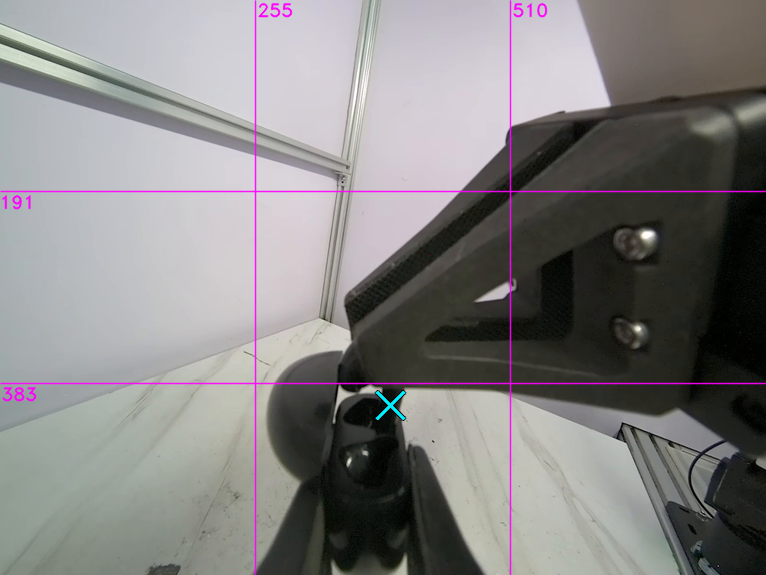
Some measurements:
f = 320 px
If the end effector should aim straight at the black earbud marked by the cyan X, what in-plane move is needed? Just 0.5 centimetres right and 1.9 centimetres up.
